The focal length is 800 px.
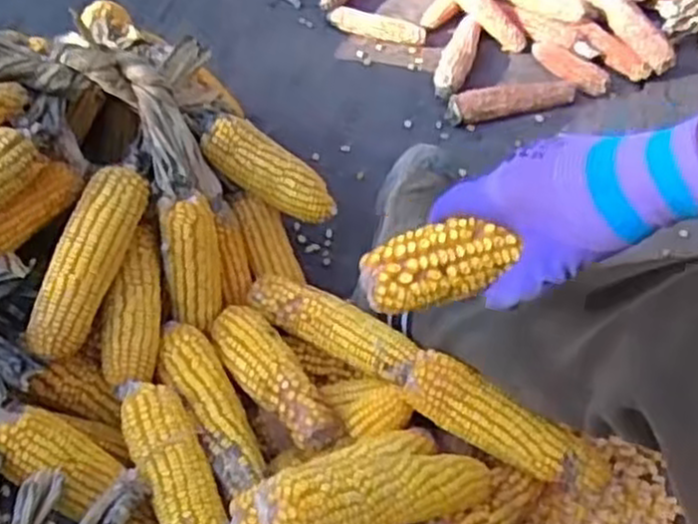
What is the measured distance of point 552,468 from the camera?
0.710m

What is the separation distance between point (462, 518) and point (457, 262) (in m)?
0.275

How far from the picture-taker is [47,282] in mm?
707

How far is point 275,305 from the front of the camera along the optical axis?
0.824 meters

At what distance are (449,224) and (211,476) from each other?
320 mm

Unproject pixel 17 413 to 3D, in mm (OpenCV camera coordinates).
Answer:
(-272, 125, 642)

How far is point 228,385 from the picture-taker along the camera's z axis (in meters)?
0.746

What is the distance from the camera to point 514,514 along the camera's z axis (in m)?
0.705

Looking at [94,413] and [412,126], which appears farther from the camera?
[412,126]

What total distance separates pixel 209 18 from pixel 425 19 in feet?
1.189

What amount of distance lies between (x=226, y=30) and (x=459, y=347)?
2.635 ft

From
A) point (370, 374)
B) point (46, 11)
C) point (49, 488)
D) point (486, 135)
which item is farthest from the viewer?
point (46, 11)

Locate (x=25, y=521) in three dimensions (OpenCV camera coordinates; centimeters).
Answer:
(-24.3, 19.5, 58.9)

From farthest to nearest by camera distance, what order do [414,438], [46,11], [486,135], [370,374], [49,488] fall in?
[46,11], [486,135], [370,374], [414,438], [49,488]

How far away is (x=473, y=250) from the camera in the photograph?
0.503 meters

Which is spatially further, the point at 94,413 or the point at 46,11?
the point at 46,11

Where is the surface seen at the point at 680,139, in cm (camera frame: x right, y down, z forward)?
(18.4, -6.8, 45.5)

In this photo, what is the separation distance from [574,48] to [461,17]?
0.186 m

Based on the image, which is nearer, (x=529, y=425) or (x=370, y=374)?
(x=529, y=425)

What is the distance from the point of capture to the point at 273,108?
1.189 m

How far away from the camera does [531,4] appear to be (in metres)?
1.305

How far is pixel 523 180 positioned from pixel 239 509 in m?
0.346

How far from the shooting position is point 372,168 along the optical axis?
1.095 m
